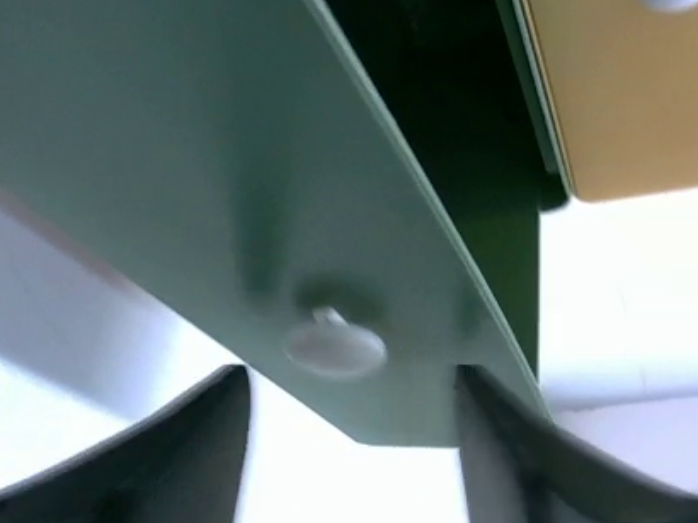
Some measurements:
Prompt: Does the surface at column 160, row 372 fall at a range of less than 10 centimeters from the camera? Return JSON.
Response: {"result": false}

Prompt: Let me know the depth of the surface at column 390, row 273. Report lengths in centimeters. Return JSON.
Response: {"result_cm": 11.7}

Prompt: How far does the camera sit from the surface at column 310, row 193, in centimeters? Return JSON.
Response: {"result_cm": 9.9}

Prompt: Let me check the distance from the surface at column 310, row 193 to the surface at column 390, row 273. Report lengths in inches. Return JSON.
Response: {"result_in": 1.0}

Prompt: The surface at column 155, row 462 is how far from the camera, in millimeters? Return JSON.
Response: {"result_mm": 89}

